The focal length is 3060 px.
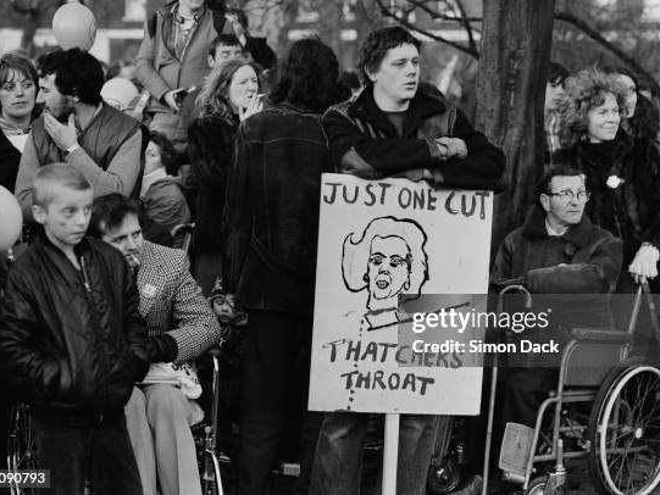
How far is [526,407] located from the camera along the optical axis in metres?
14.7

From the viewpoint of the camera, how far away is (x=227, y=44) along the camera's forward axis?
62.2 ft

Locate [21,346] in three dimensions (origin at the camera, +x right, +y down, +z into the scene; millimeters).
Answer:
(-1147, 369, 11367)

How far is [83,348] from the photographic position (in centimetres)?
1145

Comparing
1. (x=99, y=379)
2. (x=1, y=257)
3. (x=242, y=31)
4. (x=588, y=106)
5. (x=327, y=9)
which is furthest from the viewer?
(x=327, y=9)

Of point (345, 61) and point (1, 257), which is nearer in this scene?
point (1, 257)

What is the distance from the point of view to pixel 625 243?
16.8 m

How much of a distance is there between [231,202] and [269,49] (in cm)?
737

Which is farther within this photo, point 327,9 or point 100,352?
point 327,9

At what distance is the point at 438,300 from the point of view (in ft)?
42.4

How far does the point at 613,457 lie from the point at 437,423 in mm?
1133

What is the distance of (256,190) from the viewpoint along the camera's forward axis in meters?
13.7

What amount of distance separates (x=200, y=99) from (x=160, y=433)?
3.95 m

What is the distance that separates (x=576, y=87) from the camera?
17422mm

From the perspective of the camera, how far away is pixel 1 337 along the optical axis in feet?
37.5

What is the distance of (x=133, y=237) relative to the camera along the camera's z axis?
42.9ft

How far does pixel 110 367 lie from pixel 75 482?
479 millimetres

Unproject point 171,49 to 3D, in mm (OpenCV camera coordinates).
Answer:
(-1053, -1316, 20313)

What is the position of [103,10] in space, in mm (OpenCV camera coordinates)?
(-3185, -3330, 42938)

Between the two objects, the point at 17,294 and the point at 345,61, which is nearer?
the point at 17,294

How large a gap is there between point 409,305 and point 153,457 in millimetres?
1267

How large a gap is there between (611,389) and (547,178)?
1.44 m

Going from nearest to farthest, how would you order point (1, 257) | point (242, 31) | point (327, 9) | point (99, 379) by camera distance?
point (99, 379) < point (1, 257) < point (242, 31) < point (327, 9)
